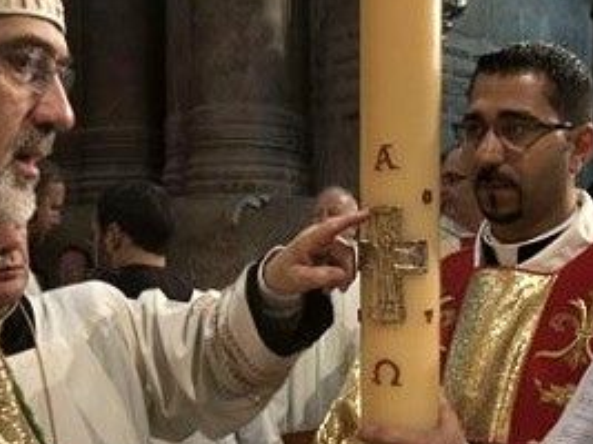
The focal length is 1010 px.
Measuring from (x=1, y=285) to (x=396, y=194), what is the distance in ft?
3.46

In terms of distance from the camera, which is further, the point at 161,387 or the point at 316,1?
the point at 316,1

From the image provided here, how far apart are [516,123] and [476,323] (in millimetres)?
469

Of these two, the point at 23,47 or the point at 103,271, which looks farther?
the point at 103,271

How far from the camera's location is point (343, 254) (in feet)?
6.82

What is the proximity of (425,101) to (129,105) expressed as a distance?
5672 millimetres

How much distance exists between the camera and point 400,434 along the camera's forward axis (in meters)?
1.42

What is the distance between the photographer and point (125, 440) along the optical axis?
2.61 metres

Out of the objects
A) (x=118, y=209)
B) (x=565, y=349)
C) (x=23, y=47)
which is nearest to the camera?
(x=23, y=47)

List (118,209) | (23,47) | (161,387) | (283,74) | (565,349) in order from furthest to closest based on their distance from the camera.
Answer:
(283,74), (118,209), (161,387), (565,349), (23,47)

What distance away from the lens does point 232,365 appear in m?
2.32

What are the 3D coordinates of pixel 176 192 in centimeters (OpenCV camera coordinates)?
(-74, -18, 626)

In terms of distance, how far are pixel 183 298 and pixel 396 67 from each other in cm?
248

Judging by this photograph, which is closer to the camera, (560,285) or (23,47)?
(23,47)

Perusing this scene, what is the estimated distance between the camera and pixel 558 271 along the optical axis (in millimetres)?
2286

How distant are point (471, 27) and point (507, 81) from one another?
4876mm

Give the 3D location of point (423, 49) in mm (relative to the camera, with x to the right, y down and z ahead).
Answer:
(174, -236, 1379)

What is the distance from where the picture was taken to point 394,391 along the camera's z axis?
1441mm

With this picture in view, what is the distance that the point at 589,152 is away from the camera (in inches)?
95.5

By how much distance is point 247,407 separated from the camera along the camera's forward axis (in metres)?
2.45

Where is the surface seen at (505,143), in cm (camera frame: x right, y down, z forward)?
(48, -18, 230)

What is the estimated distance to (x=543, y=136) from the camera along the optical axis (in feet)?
7.53

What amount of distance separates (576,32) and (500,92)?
6.84 meters
